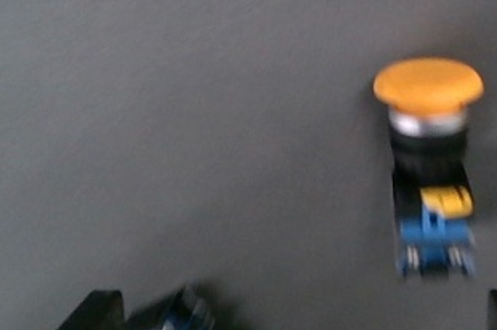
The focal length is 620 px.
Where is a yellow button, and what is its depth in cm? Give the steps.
Location: (432, 84)
Edges: (374, 87), (483, 87)
Size in pixels = 483 - 374 = 109 px
Physical size ≈ 3.9 cm
Distance from the camera = focal length × physical size / size in pixels = 620 × 3.9 / 109 = 22.2 cm
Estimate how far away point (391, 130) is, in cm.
23.4
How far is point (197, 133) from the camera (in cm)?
26.0
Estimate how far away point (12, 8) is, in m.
0.245
